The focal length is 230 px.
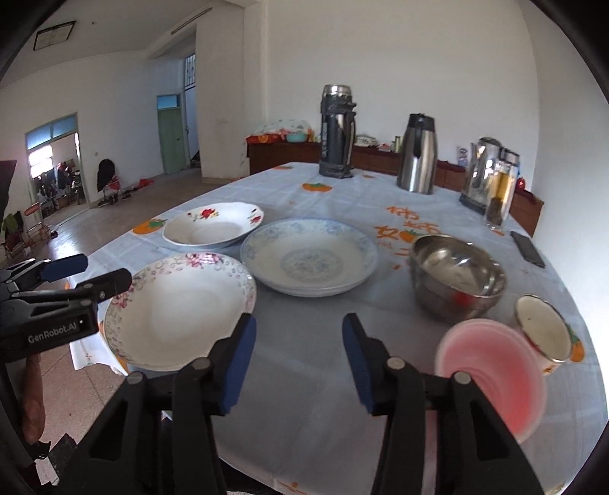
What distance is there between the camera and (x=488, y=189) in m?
0.516

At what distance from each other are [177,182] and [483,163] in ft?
16.784

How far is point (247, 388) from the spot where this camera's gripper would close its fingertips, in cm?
8.8

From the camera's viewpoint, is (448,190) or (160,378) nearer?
(160,378)

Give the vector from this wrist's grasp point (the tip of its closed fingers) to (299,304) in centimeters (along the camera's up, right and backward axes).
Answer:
(-1.0, 0.1, -12.2)

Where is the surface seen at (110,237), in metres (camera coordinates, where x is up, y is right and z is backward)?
(0.309, -2.422, -2.288)

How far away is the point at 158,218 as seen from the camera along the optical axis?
1.590 feet

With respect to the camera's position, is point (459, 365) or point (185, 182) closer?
point (459, 365)

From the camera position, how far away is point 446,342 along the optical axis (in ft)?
0.458

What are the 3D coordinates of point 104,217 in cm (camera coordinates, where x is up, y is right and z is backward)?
(73.1, -328.5, -291.9)

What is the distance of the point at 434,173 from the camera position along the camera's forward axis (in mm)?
623

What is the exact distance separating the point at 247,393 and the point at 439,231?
44.8 centimetres

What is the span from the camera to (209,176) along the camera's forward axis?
155.14 inches

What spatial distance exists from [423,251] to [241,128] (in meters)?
3.651

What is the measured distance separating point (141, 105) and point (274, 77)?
369.9 centimetres

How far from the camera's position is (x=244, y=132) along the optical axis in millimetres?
3133

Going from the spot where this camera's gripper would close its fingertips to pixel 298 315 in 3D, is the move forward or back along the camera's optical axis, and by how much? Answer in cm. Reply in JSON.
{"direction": "forward", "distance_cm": 10.8}

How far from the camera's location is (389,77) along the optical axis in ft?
6.182

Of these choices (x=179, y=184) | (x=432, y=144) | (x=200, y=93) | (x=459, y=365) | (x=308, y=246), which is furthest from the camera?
(x=179, y=184)

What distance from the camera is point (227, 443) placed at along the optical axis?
12.5cm

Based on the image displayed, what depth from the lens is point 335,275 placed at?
28.9 centimetres

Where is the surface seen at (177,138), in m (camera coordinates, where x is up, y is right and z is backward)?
(3.342, -3.278, -5.097)

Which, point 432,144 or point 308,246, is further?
point 432,144

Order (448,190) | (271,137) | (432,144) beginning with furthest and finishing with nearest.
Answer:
(271,137) > (448,190) > (432,144)

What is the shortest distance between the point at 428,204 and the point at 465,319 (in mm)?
467

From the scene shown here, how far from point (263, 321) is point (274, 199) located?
0.381 meters

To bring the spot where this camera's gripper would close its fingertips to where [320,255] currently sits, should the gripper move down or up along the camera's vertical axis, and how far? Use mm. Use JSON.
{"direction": "up", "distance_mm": 44}
